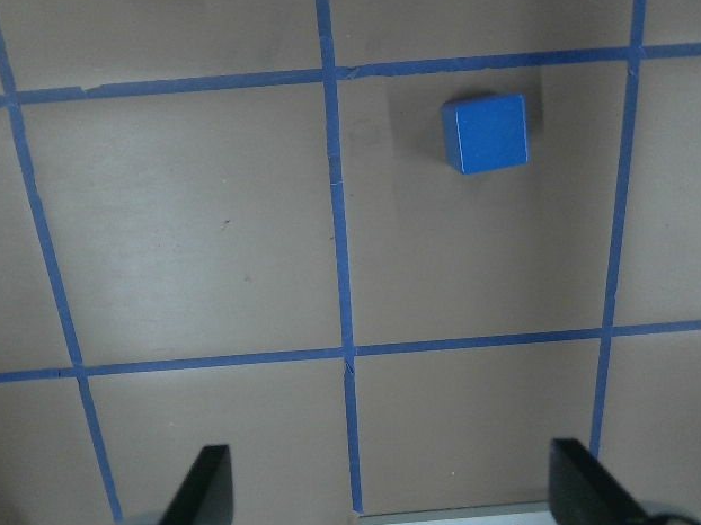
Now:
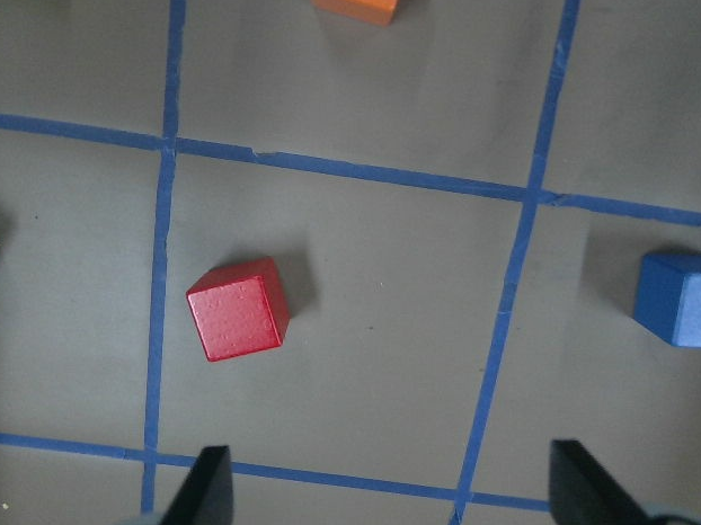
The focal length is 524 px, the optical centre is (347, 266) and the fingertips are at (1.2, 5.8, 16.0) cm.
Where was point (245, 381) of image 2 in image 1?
[138, 290]
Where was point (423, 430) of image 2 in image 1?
[298, 302]
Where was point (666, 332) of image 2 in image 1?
[460, 166]
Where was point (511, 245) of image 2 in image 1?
[324, 122]
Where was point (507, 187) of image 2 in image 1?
[306, 71]
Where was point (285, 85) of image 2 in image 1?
[91, 24]
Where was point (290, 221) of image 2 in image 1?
[132, 143]
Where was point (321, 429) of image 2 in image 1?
[214, 320]
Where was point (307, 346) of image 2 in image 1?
[179, 249]
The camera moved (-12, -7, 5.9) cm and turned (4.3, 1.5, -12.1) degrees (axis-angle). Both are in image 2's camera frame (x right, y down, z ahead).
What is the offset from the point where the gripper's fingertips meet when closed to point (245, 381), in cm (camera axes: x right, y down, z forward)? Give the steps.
In image 1: (138, 290)
Lens distortion: small
Corrected for the turn = (138, 290) rotated by (-4.3, -1.5, 12.1) degrees = (117, 283)
Disparity in x = 117 - 245 = -128 px
Pixels from centre = 117 - 347 = -230 px
Depth = (focal length * move right - pixels from centre * move ahead) / disparity = (524 * (-12) - (-230) * 5.9) / (-128) = (-6288 - (-1357)) / (-128) = -4931 / (-128) = 38.5 cm
Right of the camera = (x - centre x) * depth / focal length = (245 - 347) * 38.5 / 524 = -7.5 cm
Down from the camera = (y - centre y) * depth / focal length = (381 - 266) * 38.5 / 524 = 8.4 cm
Offset = (right, down, depth) - fingertips = (-7.5, 8.4, 38.5) - (1.2, 5.8, 16.0) = (-8.7, 2.6, 22.5) cm
Would closing now pinch that exact spot? no
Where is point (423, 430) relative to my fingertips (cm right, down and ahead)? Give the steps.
In image 1: (298, 302)
Lens distortion: small
Corrected for the turn = (298, 302) rotated by (-4.3, -1.5, 12.1) degrees = (273, 329)
Disparity in x = 273 - 423 = -150 px
Pixels from centre = 273 - 347 = -74 px
Depth = (focal length * move right - pixels from centre * move ahead) / disparity = (524 * (-12) - (-74) * 5.9) / (-150) = (-6288 - (-436.6)) / (-150) = -5851.4 / (-150) = 39.0 cm
Right of the camera = (x - centre x) * depth / focal length = (423 - 347) * 39.0 / 524 = 5.7 cm
Down from the camera = (y - centre y) * depth / focal length = (430 - 266) * 39.0 / 524 = 12.2 cm
Offset = (right, down, depth) - fingertips = (5.7, 12.2, 39.0) - (1.2, 5.8, 16.0) = (4.5, 6.4, 23.0) cm
Would closing now pinch that exact spot? no
